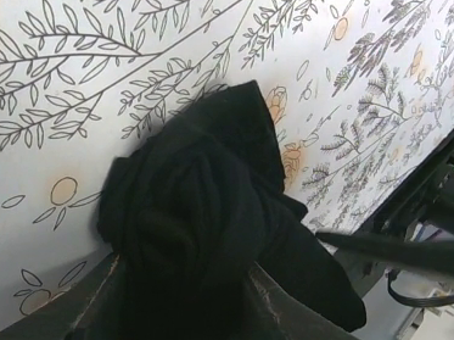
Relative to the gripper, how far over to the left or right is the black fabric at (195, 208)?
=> 0.004 m to the right.
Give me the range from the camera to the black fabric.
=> About 0.133 m.
